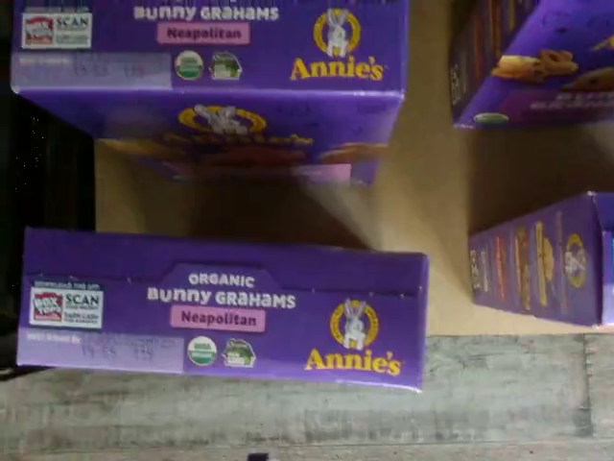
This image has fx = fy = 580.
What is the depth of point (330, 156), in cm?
29.0
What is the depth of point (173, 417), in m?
0.463
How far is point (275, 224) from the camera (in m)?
0.397
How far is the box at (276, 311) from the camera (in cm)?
19.3
